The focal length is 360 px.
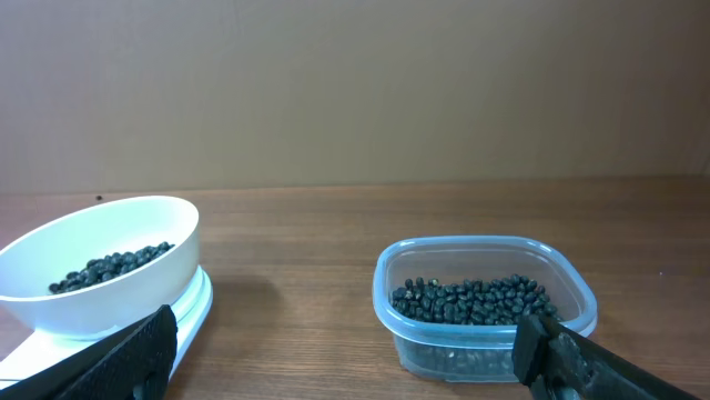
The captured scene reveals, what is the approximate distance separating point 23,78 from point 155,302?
0.57 metres

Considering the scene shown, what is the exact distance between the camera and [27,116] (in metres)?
0.63

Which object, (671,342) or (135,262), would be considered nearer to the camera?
(671,342)

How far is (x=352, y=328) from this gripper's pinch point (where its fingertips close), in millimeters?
263

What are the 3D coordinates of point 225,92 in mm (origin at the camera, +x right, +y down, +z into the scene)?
(-204, -174, 584)

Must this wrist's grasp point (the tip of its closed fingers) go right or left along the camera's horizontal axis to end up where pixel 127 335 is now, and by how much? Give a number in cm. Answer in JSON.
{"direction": "left", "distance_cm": 4.7}

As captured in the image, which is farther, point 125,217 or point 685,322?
point 125,217

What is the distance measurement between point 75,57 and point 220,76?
24.0 cm

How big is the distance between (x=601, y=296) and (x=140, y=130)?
71.2 centimetres

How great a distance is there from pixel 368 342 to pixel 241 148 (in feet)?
1.40

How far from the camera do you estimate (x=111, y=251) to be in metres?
0.39

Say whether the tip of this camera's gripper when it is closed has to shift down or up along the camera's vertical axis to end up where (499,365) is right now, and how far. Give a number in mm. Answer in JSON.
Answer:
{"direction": "down", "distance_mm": 86}

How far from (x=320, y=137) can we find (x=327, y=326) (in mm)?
344

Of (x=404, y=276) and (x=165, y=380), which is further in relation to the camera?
(x=404, y=276)

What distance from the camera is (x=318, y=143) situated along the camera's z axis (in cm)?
61.1

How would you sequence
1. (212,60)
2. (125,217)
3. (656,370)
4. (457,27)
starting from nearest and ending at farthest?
1. (656,370)
2. (125,217)
3. (457,27)
4. (212,60)

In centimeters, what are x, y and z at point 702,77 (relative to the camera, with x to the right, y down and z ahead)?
(50.9, -17.7, 51.8)

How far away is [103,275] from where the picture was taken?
13.44 inches

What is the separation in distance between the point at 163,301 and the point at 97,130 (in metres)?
0.48

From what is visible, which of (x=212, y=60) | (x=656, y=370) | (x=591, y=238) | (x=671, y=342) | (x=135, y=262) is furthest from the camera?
(x=212, y=60)

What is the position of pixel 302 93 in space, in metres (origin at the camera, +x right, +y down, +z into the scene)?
(-0.078, -0.169, 0.576)

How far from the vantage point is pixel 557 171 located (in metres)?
0.60

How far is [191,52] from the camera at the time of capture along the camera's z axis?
561 millimetres

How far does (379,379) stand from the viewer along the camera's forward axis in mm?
293

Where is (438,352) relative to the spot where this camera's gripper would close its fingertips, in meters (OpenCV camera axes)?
(0.064, 0.076, 0.166)

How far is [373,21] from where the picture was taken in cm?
52.0

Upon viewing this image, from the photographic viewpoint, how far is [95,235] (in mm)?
383
